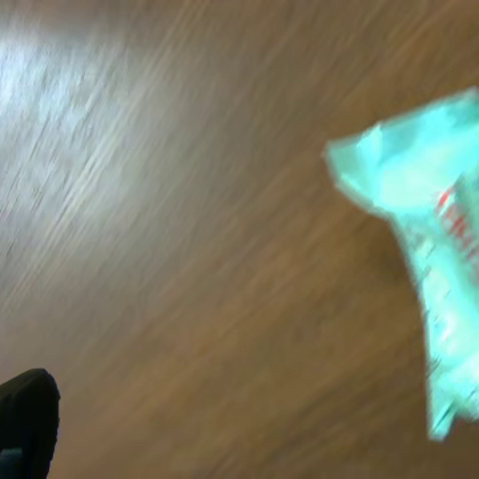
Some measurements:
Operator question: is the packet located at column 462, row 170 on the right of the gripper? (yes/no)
Yes

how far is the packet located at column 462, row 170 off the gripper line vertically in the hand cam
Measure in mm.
up: 35

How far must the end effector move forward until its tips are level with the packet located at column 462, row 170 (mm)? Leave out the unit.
51

